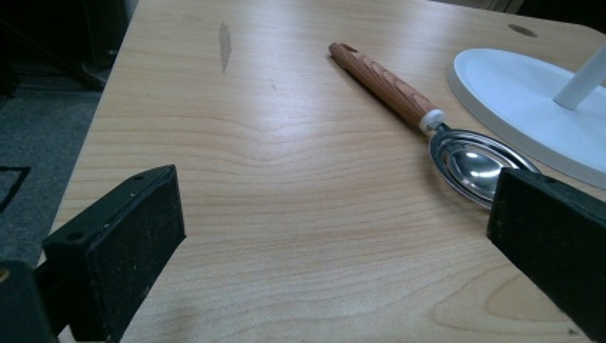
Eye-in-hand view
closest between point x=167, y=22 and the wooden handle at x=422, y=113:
wooden handle at x=422, y=113
